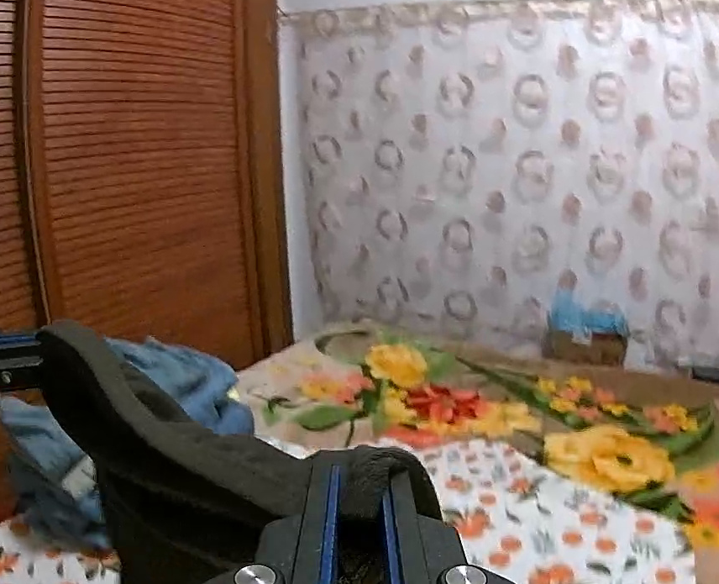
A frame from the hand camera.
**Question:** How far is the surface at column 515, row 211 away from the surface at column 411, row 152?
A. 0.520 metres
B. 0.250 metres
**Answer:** A. 0.520 metres

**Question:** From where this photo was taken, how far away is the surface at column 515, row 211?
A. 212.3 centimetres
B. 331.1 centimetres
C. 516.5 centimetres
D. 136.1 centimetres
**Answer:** A. 212.3 centimetres

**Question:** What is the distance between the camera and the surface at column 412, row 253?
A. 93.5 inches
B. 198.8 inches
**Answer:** A. 93.5 inches

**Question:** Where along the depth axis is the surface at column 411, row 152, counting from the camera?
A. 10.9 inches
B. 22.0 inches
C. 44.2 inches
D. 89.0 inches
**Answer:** D. 89.0 inches

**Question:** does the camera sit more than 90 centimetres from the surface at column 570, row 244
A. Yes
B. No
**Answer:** A. Yes

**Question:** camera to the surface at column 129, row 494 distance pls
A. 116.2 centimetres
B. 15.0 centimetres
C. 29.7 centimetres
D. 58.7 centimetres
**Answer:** B. 15.0 centimetres

